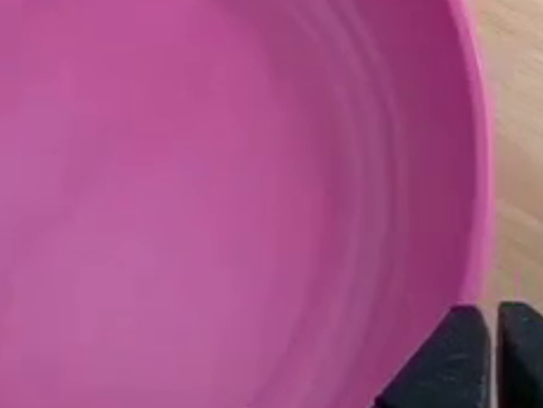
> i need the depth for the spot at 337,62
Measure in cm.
17.3 cm
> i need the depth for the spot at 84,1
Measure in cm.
20.3 cm
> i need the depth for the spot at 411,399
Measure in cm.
7.3 cm
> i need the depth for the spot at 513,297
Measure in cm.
15.6 cm
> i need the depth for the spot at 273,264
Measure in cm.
17.0 cm
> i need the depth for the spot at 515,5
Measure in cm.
17.8 cm
